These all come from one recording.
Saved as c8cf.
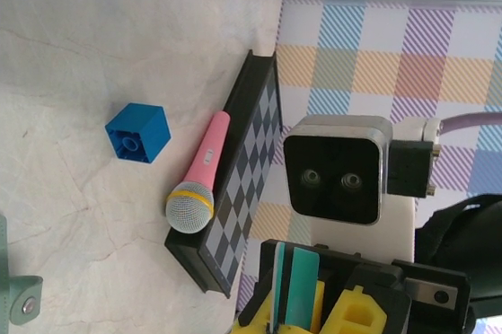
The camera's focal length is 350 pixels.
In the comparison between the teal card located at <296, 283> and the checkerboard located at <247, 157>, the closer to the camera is the teal card.
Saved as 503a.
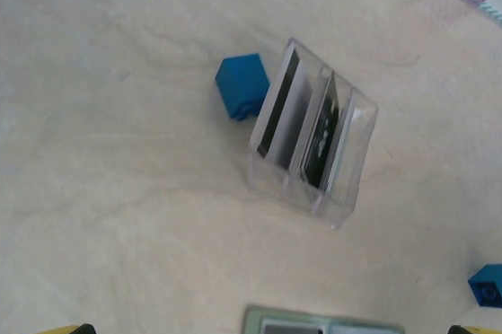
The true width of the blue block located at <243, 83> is 0.042 m.
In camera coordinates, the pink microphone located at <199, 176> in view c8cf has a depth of 0.396 m.
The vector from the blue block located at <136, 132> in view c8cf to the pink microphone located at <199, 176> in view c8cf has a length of 0.122 m.
